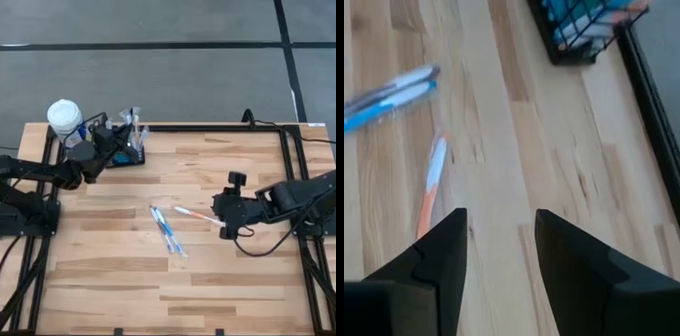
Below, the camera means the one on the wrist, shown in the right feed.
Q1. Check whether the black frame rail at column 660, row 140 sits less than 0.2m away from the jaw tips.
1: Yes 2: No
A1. 2

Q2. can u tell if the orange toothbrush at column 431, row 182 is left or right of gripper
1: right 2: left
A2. 2

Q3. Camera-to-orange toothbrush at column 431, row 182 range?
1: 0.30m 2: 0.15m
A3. 1

